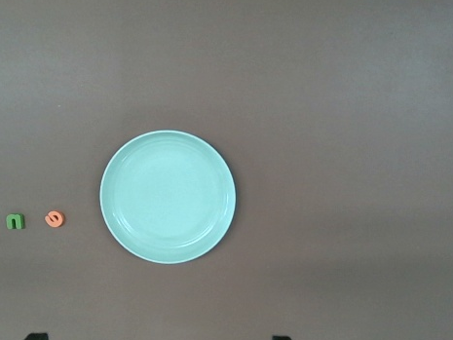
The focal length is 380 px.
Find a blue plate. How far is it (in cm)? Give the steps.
Pixel: (168, 191)
Edges: (100, 197), (235, 197)
Size in the image = 235 - 100 = 135 px
Actual size ~ 19.9 cm
Depth = focal length * actual size / size in the image = 380 * 19.9 / 135 = 56.0 cm
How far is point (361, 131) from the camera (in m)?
0.544
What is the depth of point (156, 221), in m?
0.580
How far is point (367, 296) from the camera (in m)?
0.594
